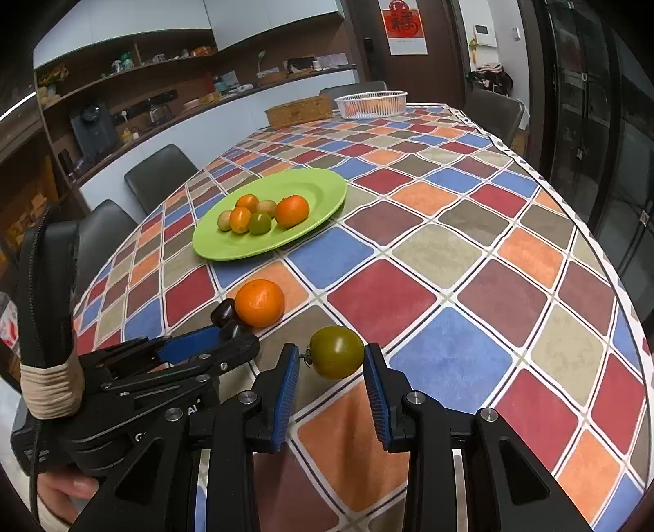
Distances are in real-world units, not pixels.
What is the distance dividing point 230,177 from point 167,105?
149.9 centimetres

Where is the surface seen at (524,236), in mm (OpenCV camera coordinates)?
(209, -49, 210)

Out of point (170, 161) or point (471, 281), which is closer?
point (471, 281)

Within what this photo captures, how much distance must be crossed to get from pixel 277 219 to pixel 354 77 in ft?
6.148

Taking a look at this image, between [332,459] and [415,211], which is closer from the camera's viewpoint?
[332,459]

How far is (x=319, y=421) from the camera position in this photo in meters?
0.142

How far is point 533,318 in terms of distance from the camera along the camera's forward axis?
15.1 centimetres

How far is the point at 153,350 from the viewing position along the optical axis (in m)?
0.142

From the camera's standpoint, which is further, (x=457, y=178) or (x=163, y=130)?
(x=163, y=130)

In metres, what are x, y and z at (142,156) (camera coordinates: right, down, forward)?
(-0.925, -0.620, 0.867)

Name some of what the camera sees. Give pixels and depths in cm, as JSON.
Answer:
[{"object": "green tomato", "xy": [336, 352], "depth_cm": 11.0}, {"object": "desk", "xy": [450, 360], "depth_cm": 15.0}]

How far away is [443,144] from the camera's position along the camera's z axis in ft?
1.402

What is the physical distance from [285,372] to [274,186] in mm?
347

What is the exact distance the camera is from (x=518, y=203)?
0.251 m

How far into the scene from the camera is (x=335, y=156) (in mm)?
458

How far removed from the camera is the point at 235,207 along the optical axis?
12.84 inches

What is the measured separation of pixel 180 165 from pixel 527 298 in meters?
1.387

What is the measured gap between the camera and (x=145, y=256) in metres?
0.367
